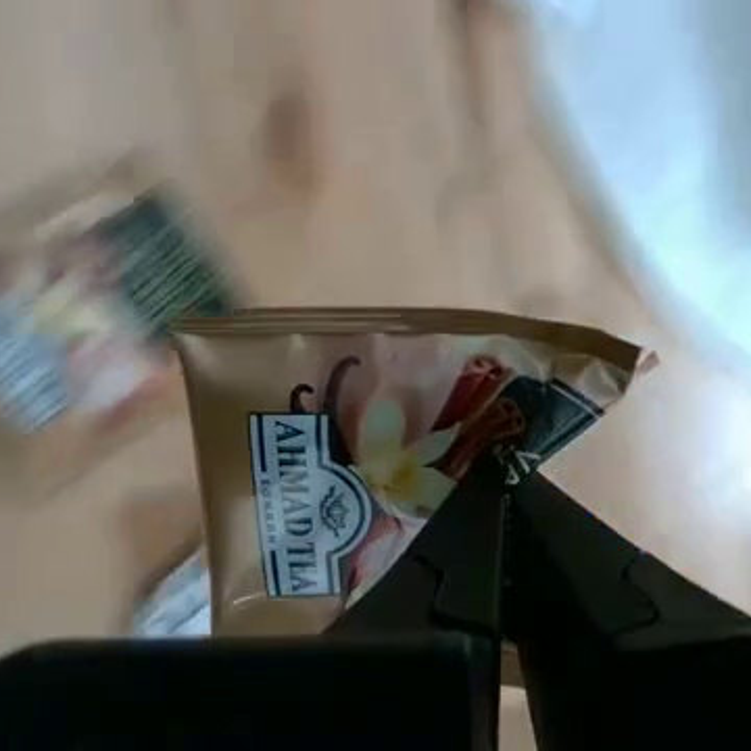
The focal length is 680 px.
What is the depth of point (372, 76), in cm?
23.7
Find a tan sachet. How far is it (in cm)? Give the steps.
Position in the image: (353, 399)
Edge pixels: (200, 482), (580, 432)
Apparent span = √((580 − 200)² + (482 − 432)²) = 383 px
Physical span ≈ 6.0 cm
Distance = focal length × physical span ÷ apparent span = 680 × 6.0 ÷ 383 = 10.7 cm
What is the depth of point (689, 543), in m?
0.289
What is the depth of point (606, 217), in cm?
28.1
